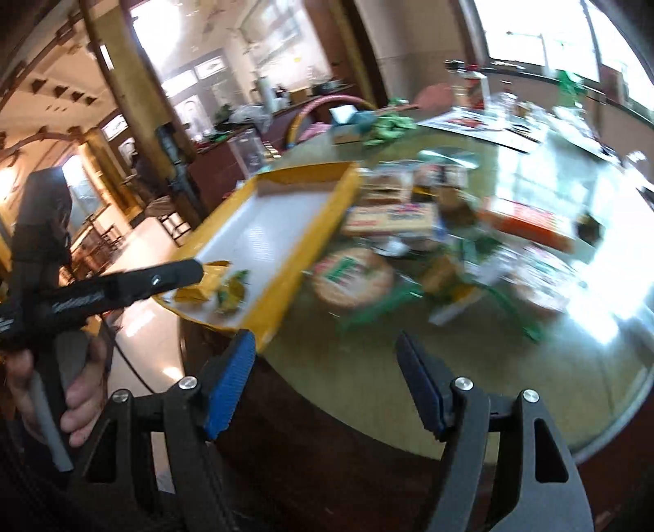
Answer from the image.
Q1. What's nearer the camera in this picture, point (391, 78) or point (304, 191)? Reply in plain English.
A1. Should be point (304, 191).

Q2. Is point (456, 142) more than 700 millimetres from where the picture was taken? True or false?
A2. False

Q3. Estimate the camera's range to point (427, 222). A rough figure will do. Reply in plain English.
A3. About 249 millimetres.

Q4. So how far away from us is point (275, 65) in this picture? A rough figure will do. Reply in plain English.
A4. About 1215 millimetres from the camera.

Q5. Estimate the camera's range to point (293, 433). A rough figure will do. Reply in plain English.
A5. Depth: 191 millimetres.

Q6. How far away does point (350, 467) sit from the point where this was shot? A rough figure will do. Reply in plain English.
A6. Roughly 156 millimetres.

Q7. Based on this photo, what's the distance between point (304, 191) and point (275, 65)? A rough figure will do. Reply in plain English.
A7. Best guess: 1467 millimetres.

